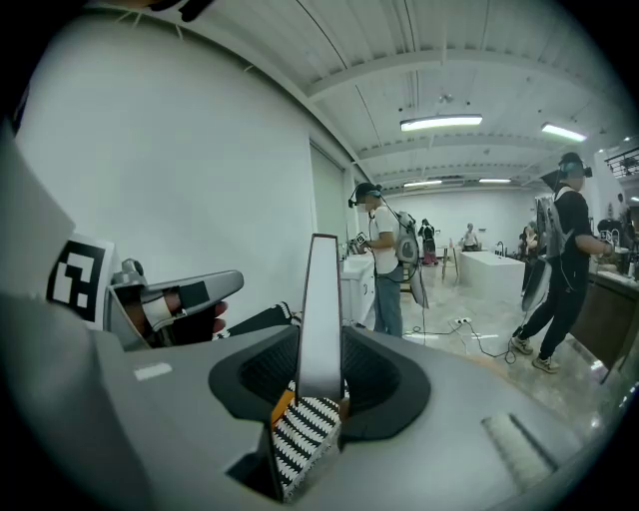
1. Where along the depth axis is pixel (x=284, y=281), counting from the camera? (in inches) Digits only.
46.4
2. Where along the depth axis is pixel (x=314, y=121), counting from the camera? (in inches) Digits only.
65.1
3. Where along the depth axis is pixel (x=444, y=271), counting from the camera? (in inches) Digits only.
110.8
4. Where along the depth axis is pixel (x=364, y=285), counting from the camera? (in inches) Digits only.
60.9
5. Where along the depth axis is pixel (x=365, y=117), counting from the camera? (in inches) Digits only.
66.9
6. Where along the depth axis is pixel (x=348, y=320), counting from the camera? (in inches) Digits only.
35.5
